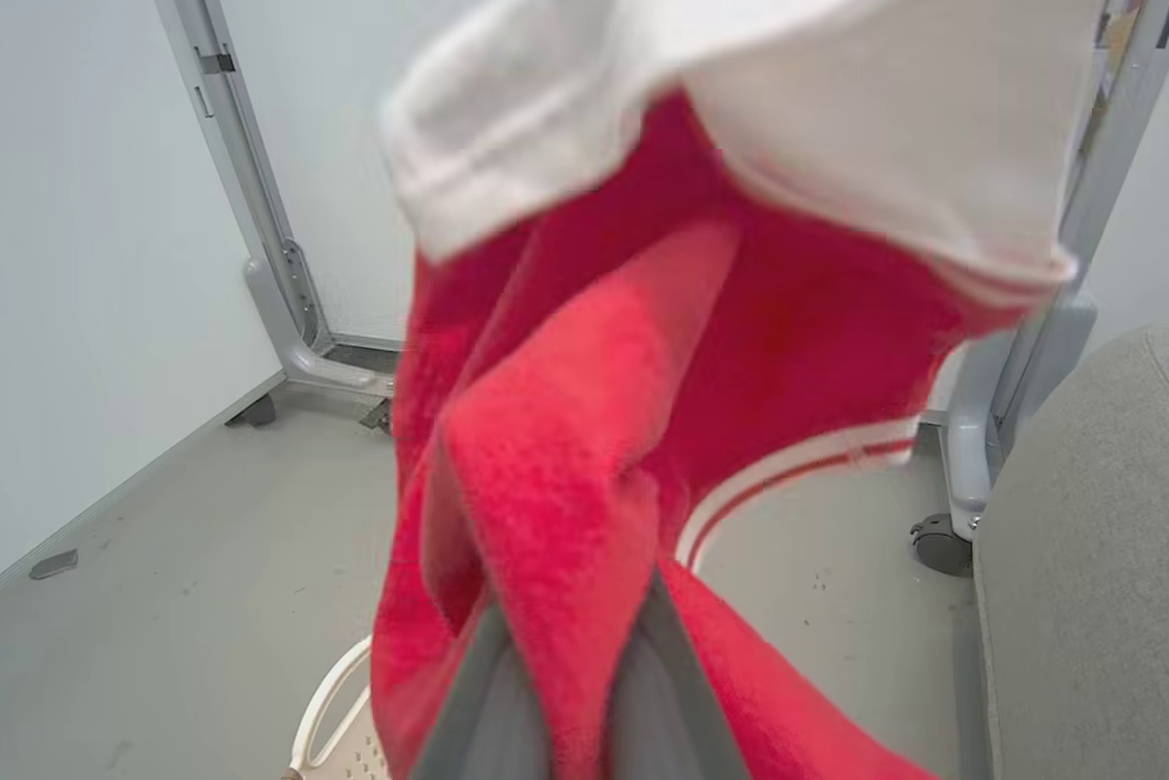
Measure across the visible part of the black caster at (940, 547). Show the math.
Physical size ≈ 6.5 cm
Edge pixels: (922, 522), (961, 575)
Size in pixels = √((961 − 922)² + (575 − 522)²) = 66 px
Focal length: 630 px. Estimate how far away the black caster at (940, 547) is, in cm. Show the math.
Distance = focal length × physical size / size in pixels = 630 × 6.5 / 66 = 62.0 cm
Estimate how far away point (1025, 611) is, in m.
0.40
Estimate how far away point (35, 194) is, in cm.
62.4
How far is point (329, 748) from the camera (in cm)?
42.2
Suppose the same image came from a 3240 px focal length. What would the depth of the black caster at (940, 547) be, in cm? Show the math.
Distance = focal length × physical size / size in pixels = 3240 × 6.5 / 66 = 319.1 cm
